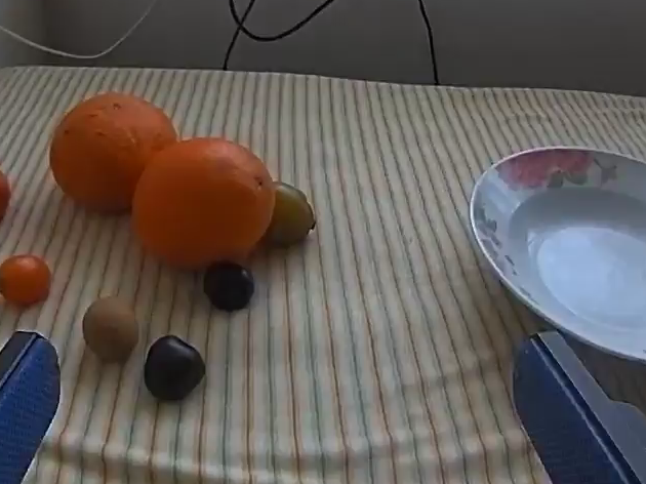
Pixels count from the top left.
### Verify: width of the smooth orange at column 204, row 199 > 3cm?
yes

### In terms of distance to the camera, which is greater: the white floral plate at column 608, row 245 or the smooth orange at column 204, row 199?
the white floral plate

